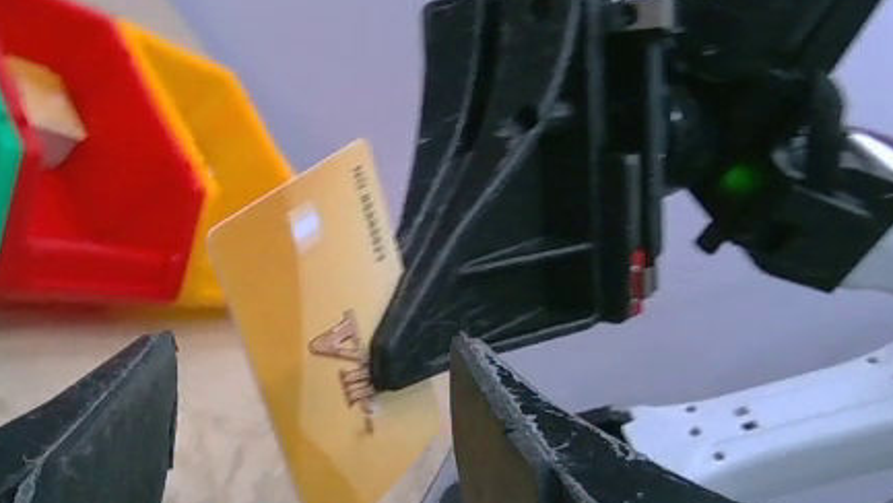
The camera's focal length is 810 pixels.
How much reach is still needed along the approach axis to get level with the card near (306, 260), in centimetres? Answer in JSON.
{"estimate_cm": 3.3}
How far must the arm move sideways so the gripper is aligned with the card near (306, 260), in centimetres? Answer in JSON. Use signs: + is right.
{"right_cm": -0.2}
